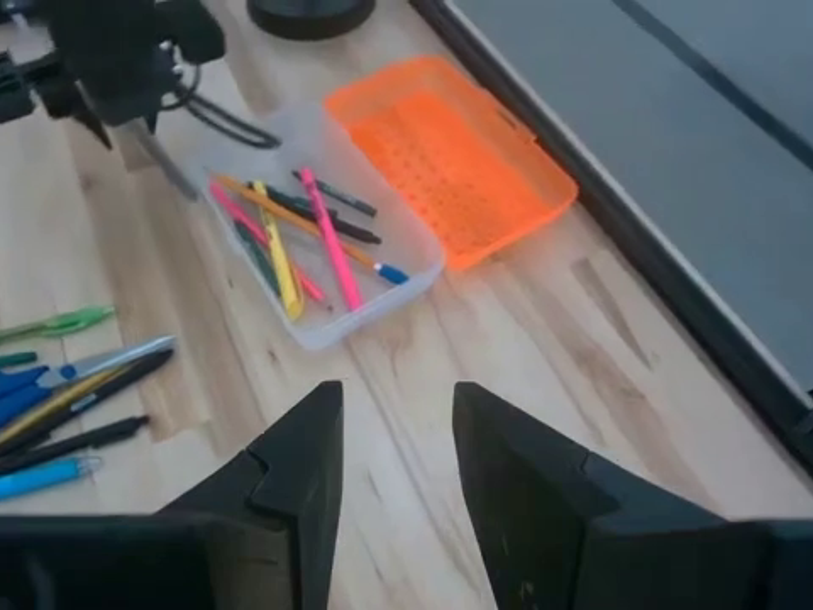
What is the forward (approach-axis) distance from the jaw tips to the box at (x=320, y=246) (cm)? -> 35.7
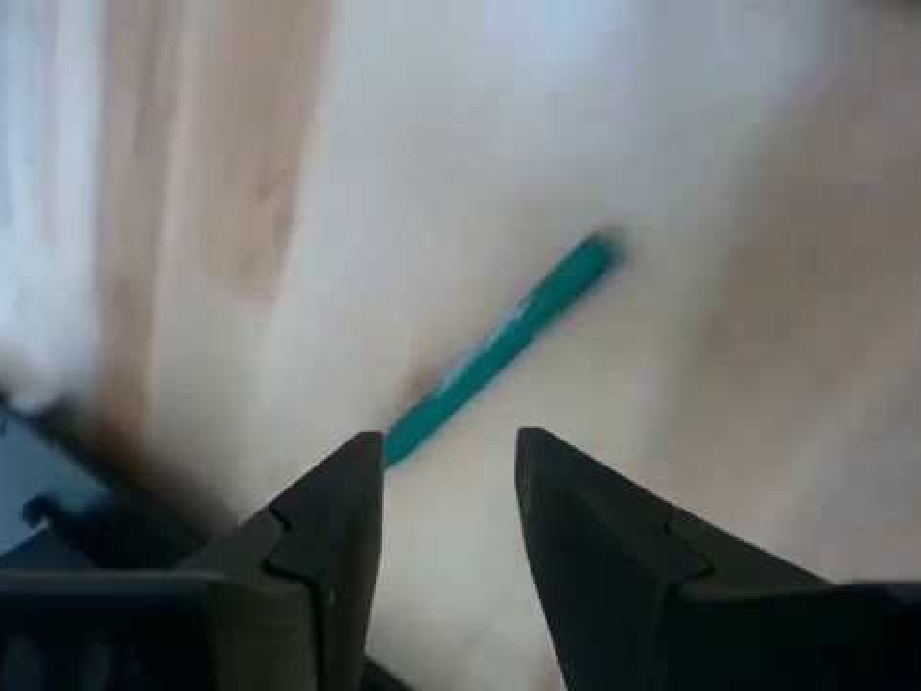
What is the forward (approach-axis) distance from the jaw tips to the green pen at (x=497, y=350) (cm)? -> 3.3
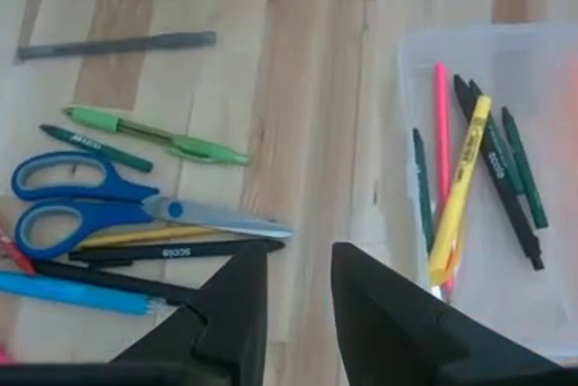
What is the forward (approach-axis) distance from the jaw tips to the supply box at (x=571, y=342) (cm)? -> 16.5
